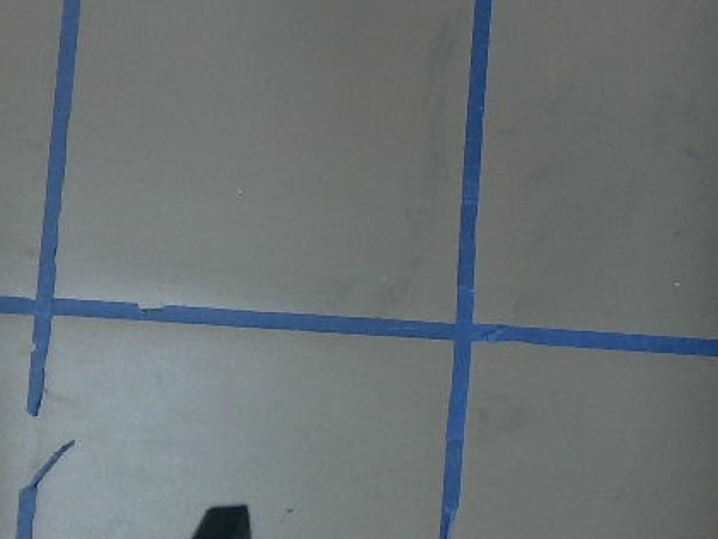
Relative to the camera, the surface at (19,405) sits at a depth of 0.49 metres.
Relative to the camera, the surface at (191,94) sits at a depth of 0.48 metres.
The distance between the lens and the surface at (713,500) is 0.46 metres.
